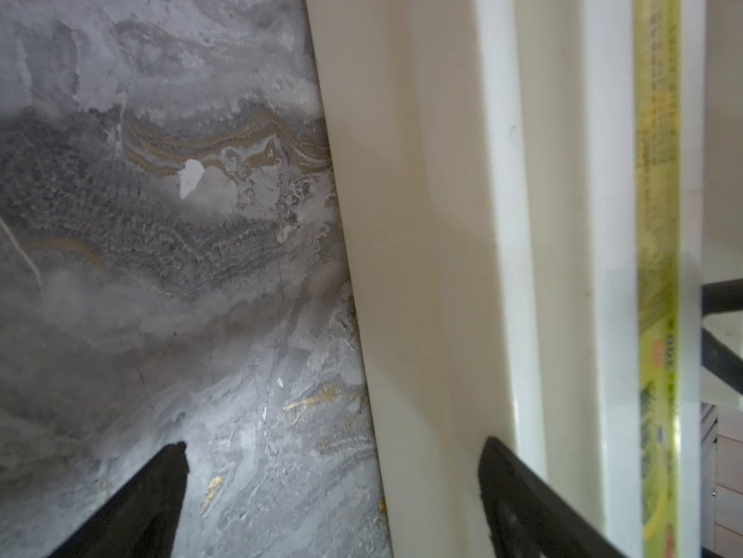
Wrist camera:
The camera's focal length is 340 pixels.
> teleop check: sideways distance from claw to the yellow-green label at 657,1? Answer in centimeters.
7.9 to the right
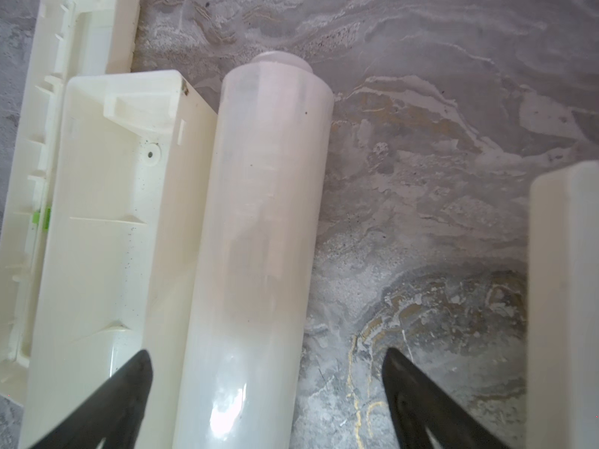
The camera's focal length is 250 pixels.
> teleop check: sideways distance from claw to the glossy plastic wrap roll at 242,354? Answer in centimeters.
1.4 to the left
